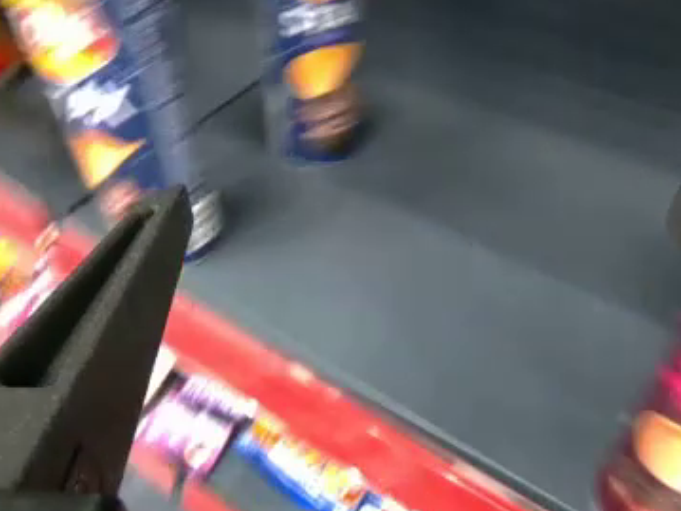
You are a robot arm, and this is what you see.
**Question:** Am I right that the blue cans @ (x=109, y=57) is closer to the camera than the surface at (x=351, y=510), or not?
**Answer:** yes

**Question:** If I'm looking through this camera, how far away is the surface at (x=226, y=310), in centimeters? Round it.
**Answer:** 38 cm

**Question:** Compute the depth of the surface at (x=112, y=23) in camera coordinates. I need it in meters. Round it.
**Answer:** 0.27 m

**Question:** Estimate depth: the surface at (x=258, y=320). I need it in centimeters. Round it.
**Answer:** 38 cm

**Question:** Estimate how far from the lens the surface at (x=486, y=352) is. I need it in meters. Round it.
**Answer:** 0.35 m

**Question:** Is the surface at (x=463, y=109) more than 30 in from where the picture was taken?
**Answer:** no

